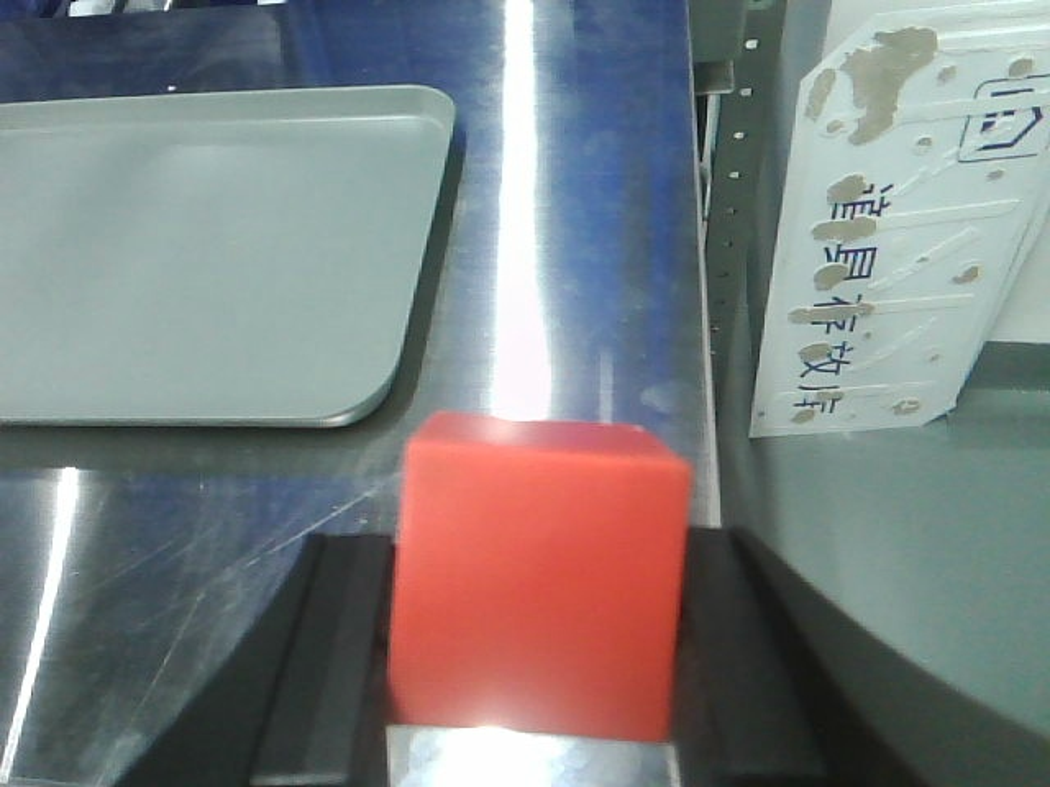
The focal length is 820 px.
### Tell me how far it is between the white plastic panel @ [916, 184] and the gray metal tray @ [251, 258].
Roughly 74.3 cm

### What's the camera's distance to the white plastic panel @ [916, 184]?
Roughly 88.4 cm

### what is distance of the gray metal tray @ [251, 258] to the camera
Roughly 41.6 cm

